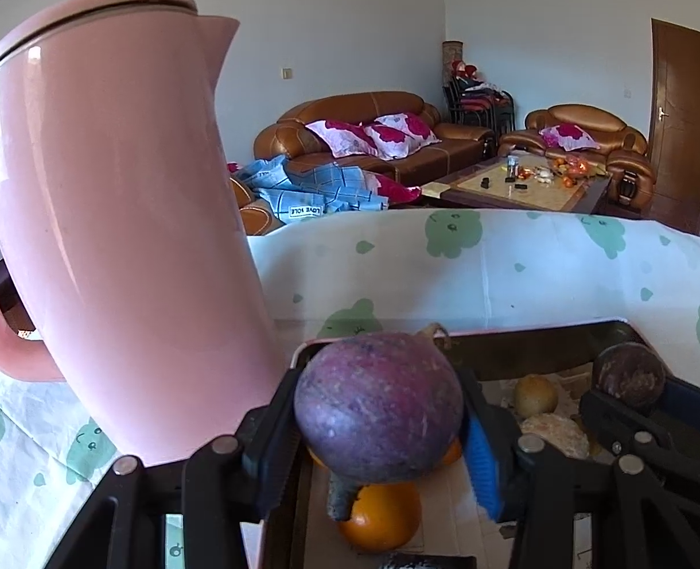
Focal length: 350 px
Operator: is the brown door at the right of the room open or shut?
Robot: The door looks shut.
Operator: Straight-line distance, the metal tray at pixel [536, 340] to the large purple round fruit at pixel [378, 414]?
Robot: Around 13.9 centimetres.
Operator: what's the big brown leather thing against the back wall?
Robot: a sofa
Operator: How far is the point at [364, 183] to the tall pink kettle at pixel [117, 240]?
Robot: Around 133.8 centimetres.
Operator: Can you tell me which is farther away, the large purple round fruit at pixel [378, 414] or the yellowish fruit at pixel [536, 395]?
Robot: The yellowish fruit.
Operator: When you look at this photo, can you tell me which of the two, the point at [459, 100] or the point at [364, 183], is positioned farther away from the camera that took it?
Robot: The point at [459, 100].
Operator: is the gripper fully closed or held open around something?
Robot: It's held partly open, with its jaws on either side of a round purple item.
